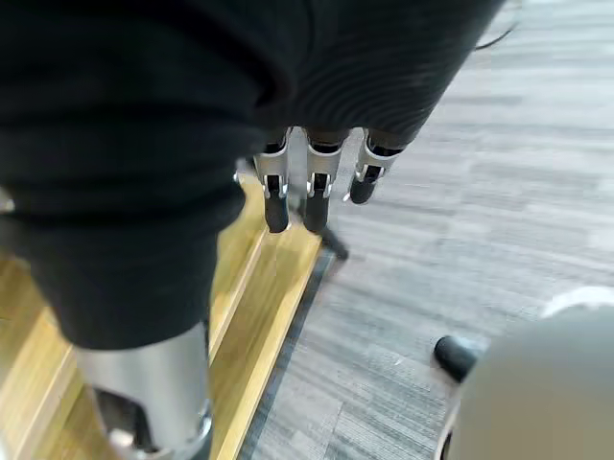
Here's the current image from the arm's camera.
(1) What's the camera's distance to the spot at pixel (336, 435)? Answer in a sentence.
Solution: The spot at pixel (336, 435) lies at roughly 53.2 centimeters from the camera.
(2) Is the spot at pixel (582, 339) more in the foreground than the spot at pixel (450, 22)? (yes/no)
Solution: No
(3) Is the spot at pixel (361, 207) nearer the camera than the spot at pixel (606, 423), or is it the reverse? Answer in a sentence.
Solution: Out of the spot at pixel (361, 207) and the spot at pixel (606, 423), closest to the camera is the spot at pixel (606, 423).
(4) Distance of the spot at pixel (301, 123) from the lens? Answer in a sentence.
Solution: Looking through the camera, the spot at pixel (301, 123) is about 7.1 centimeters away.
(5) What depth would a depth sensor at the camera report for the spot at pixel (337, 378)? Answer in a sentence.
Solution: The spot at pixel (337, 378) sits 56.6 centimeters from the camera.
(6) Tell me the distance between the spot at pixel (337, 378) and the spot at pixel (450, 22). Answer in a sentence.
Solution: Measured in 3D, the distance from the spot at pixel (337, 378) to the spot at pixel (450, 22) is 60.3 centimeters.
